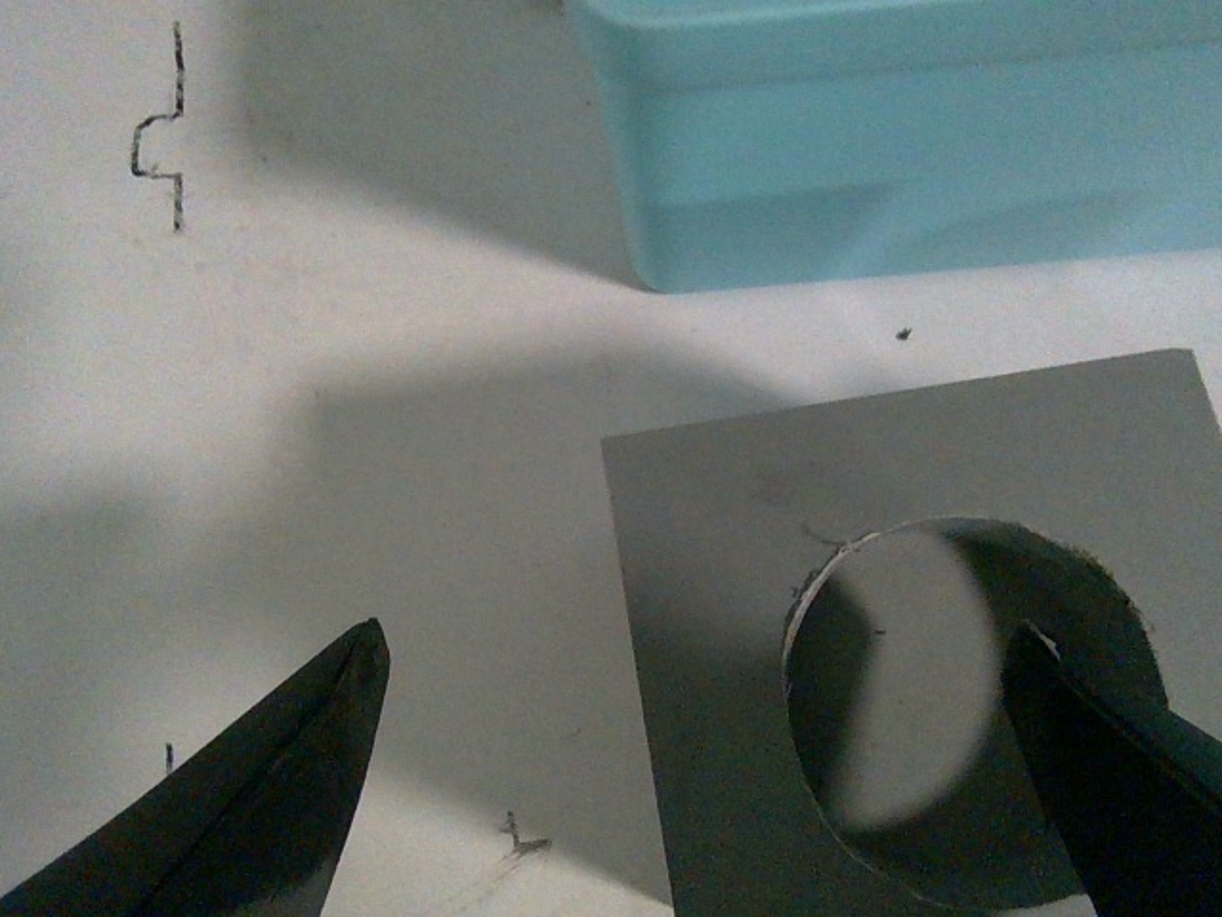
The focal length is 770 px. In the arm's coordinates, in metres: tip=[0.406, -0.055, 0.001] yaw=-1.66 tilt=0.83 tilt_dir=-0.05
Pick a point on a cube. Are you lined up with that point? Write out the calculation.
Cube: pixel (745, 497)
Spot straight below the gripper: (675, 633)
Gap right in the picture ~ 0.010 m
Gap up in the picture ~ 0.019 m
Picture right, in the arm's axes = (cos(yaw), sin(yaw)) = (cos(-1.66), sin(-1.66)) = (-0.089, -0.996)
Picture up, in the arm's axes = (-sin(yaw), cos(yaw)) = (0.996, -0.089)
Move = gap right * picture right + gap up * picture up = 0.010 * (-0.089, -0.996) + 0.019 * (0.996, -0.089) = (0.018, -0.012) m
Goal = tip + move = (0.406, -0.055) + (0.018, -0.012) = (0.424, -0.067) m
Length of the move = sqrt(0.018**2 + (-0.012)**2) = 0.022 m
Lined up (within 0.02 m)? 0.022 >= 0.02, so no
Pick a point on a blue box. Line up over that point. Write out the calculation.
Blue box: pixel (898, 115)
Spot straight below the gripper: (675, 633)
Gap right in the picture ~ 0.039 m
Gap up in the picture ~ 0.086 m
Picture right, in the arm's axes = (cos(yaw), sin(yaw)) = (cos(-1.66), sin(-1.66)) = (-0.089, -0.996)
Picture up, in the arm's axes = (-sin(yaw), cos(yaw)) = (0.996, -0.089)
Move = gap right * picture right + gap up * picture up = 0.039 * (-0.089, -0.996) + 0.086 * (0.996, -0.089) = (0.082, -0.046) m
Goal = tip + move = (0.406, -0.055) + (0.082, -0.046) = (0.488, -0.101) m
Length of the move = sqrt(0.082**2 + (-0.046)**2) = 0.094 m
Lined up before moving (within 0.02 m)? 0.094 >= 0.02, so no
